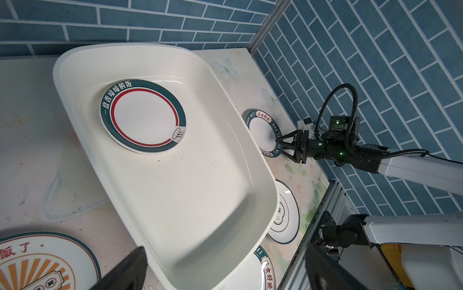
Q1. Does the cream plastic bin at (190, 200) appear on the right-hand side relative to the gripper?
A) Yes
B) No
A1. B)

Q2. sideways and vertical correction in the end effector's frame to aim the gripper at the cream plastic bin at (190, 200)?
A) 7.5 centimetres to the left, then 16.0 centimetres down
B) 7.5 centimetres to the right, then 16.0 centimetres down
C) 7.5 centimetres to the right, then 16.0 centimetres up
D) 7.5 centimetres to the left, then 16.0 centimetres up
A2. A)

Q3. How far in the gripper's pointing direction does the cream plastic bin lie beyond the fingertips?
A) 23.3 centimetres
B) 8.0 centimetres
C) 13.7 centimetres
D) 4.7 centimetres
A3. A)

